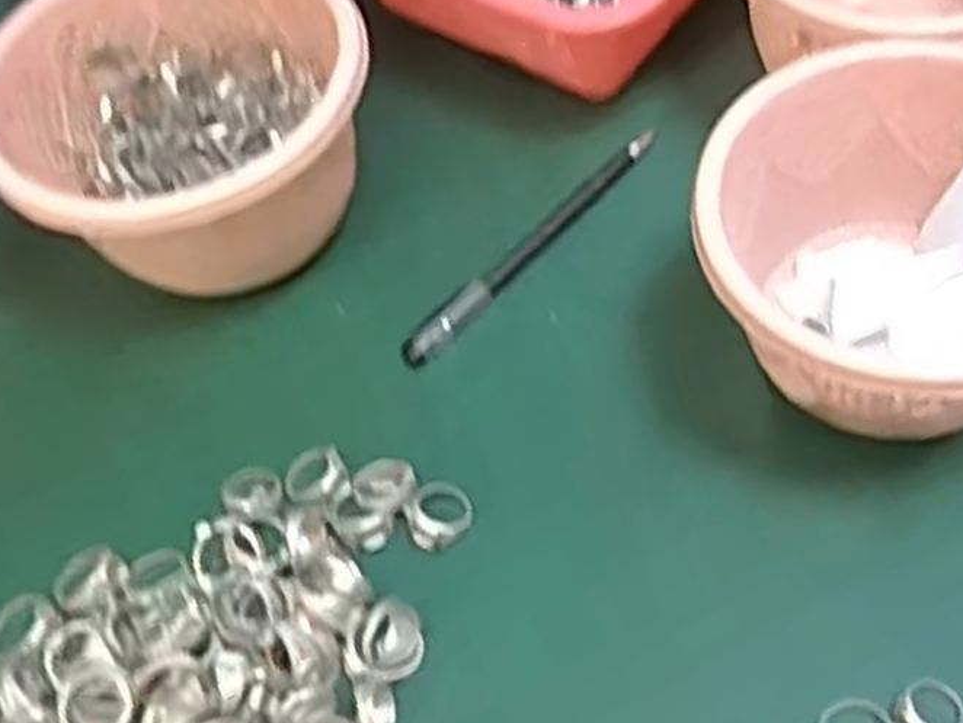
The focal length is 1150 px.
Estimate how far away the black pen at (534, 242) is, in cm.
49.1
